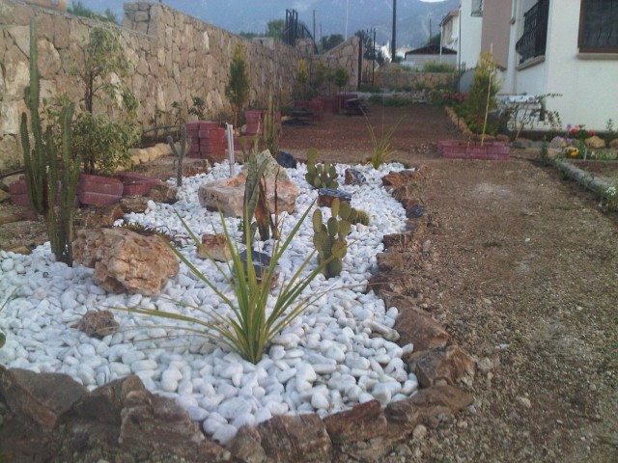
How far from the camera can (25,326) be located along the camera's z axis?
2412 millimetres

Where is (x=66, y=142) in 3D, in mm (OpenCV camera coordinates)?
(-1253, -461, 3115)

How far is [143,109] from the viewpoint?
770 cm

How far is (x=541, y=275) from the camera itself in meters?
3.41

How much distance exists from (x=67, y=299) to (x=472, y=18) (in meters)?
22.1

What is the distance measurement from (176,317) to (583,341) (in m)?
1.71

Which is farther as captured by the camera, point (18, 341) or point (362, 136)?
point (362, 136)

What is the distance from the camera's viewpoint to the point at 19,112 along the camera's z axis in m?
5.12

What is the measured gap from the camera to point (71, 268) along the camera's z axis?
298 cm

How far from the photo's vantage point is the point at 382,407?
2010 millimetres

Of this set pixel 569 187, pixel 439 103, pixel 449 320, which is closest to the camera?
pixel 449 320

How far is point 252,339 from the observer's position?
2.20 m

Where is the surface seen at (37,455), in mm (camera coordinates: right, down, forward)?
(-770, 636, 1710)

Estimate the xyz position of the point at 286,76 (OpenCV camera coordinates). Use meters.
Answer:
(-0.65, -4.44, 17.28)

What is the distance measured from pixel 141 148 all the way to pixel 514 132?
627cm

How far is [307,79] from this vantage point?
19.0 metres

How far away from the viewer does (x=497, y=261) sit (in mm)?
3674

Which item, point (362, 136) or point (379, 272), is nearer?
point (379, 272)

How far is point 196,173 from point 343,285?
131 inches

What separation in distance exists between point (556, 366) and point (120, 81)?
595 centimetres

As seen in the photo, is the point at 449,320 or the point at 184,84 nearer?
the point at 449,320

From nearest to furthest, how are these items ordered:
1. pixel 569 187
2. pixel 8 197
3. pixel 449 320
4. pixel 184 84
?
pixel 449 320, pixel 8 197, pixel 569 187, pixel 184 84

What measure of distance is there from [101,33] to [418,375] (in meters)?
4.60
